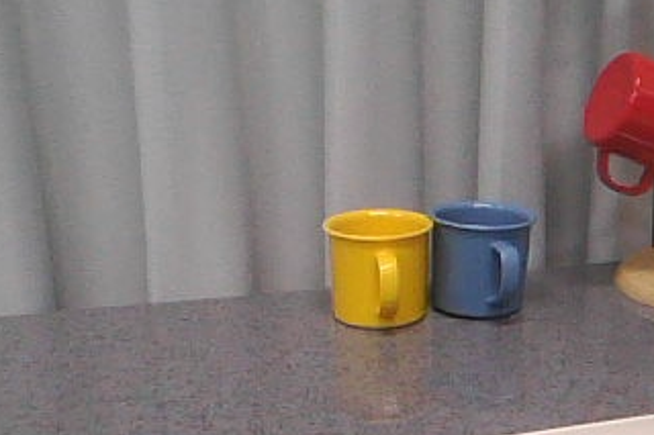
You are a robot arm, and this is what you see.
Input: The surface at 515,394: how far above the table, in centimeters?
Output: 0.0 cm.
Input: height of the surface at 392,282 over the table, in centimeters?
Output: 3.8 cm.
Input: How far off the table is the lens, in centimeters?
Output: 24.3 cm.
